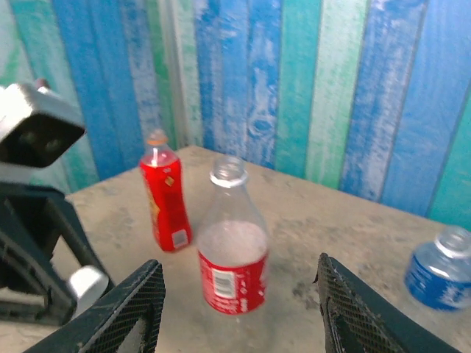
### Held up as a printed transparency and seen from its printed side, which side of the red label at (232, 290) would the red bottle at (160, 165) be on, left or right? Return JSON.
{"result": "left"}

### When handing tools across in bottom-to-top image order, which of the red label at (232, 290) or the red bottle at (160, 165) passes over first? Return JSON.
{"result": "the red label"}

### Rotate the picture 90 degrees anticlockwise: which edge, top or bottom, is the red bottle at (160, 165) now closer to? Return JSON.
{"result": "bottom"}

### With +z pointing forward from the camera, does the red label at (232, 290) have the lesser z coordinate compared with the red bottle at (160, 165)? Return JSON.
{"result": "yes"}

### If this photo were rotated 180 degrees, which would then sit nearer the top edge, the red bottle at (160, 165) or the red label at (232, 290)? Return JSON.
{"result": "the red label"}

